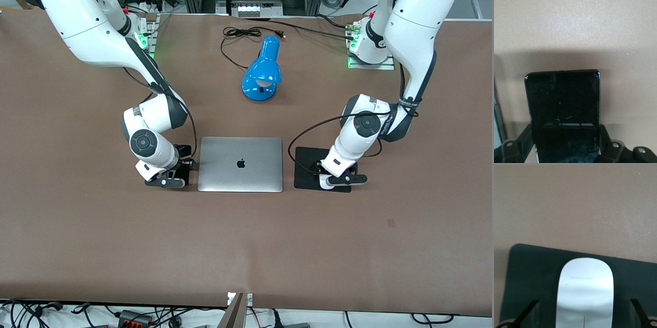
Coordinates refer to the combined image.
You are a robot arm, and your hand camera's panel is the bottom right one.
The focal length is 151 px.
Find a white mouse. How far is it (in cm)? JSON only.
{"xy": [584, 294], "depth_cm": 16.0}
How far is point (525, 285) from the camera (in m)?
0.166
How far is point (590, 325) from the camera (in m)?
0.161
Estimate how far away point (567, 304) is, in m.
0.158
